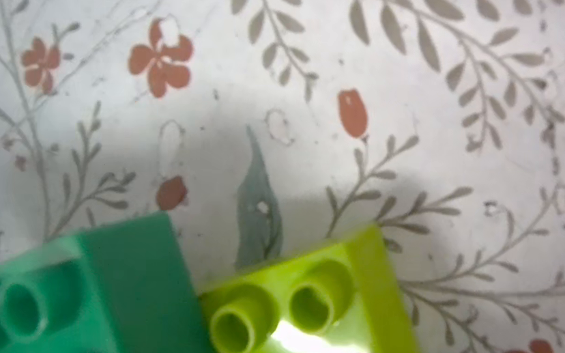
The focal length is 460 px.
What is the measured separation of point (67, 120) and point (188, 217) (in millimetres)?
41

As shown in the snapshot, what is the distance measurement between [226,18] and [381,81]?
3.8 cm

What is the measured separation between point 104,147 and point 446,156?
0.09 metres

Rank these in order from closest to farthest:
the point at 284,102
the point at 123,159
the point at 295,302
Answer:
the point at 295,302 → the point at 284,102 → the point at 123,159

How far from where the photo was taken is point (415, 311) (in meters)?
0.09

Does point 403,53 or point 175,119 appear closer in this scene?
point 403,53

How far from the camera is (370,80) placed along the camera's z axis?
0.09 metres

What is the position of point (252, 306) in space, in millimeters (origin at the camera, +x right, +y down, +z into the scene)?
(-4, 22, 86)

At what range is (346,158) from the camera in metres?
0.10

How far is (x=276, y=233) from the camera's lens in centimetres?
10.8

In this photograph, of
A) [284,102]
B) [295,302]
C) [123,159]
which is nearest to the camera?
[295,302]

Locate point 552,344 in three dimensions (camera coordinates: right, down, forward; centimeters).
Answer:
(5.3, 3.1, 8.0)

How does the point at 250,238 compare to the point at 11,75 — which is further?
the point at 11,75

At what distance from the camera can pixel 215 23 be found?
11.0cm

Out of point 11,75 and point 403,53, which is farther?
point 11,75

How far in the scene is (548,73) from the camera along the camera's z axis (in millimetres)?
76

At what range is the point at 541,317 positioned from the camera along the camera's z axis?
0.08 m

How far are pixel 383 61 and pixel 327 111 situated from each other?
0.02 meters

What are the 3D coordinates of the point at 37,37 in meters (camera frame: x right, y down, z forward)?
(-0.058, -0.032, 0.135)

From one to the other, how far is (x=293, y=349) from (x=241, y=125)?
0.05 metres

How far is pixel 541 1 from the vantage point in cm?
7.6

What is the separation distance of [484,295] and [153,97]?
87mm

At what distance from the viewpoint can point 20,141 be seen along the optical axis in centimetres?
14.2
